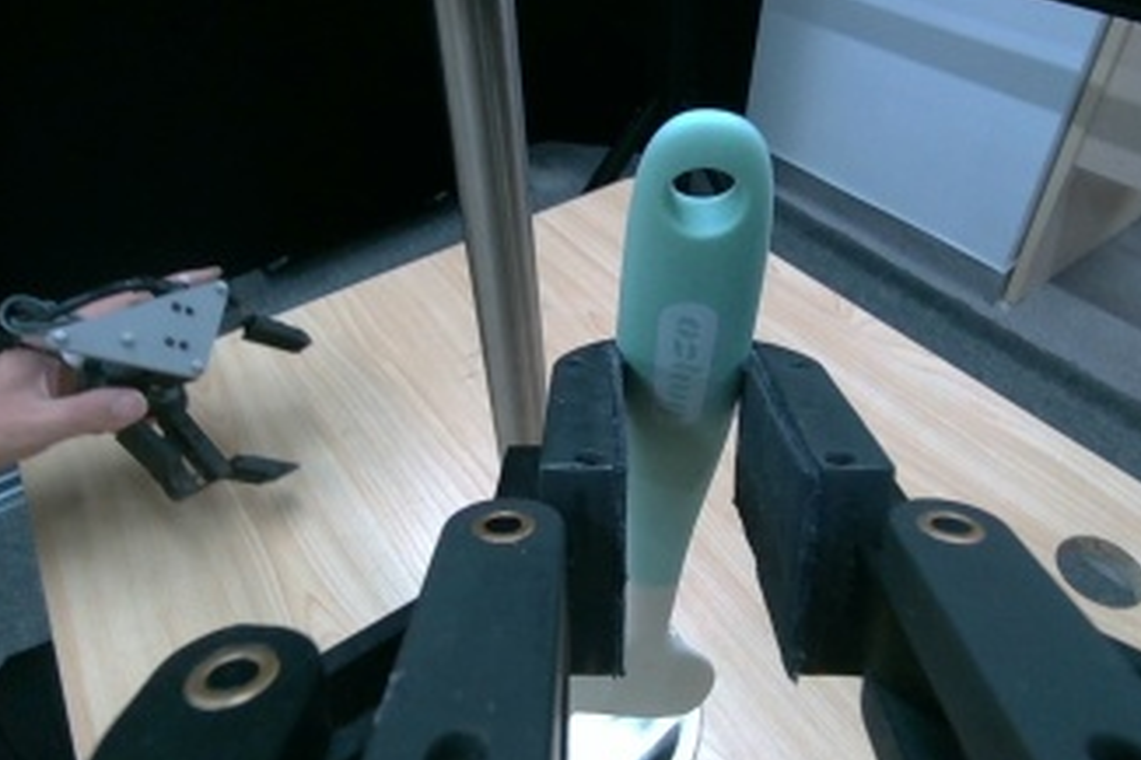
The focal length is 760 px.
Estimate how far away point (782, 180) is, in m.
1.966
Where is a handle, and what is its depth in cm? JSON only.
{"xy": [691, 288], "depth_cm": 9.4}
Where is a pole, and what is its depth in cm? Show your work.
Position in the image: (488, 183)
Edges: (459, 194), (525, 188)
Size in pixels = √((525 − 459)² + (194 − 188)²) = 66 px
True size ≈ 1.6 cm
Distance = focal length × true size / size in pixels = 760 × 1.6 / 66 = 18.4 cm
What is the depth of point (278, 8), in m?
1.370
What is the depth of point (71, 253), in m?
1.375
